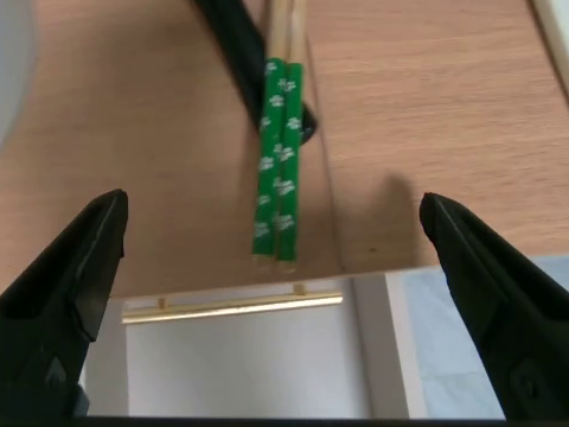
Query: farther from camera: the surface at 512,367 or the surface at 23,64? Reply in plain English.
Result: Looks like the surface at 23,64.
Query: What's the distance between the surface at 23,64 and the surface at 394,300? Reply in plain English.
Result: Roughly 402 mm in a straight line.
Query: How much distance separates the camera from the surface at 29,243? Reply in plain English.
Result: Close to 157 mm.
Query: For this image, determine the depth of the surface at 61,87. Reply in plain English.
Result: The surface at 61,87 sits about 164 mm away.
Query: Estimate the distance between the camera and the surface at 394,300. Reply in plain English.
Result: The depth is 442 mm.
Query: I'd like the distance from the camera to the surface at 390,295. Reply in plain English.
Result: About 443 mm from the camera.
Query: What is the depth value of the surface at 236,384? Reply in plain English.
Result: Somewhere near 532 mm.
